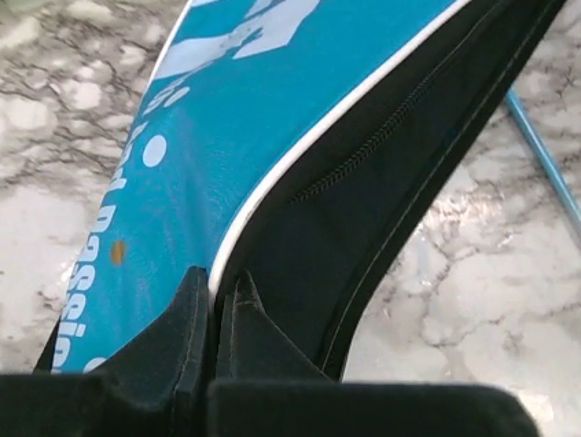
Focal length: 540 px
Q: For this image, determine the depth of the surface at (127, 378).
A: 7.5 cm
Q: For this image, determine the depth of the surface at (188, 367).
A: 8.0 cm
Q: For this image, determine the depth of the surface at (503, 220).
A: 38.7 cm
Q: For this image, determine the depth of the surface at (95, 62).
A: 38.6 cm
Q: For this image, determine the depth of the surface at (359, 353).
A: 36.8 cm
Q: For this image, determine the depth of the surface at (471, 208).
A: 38.7 cm
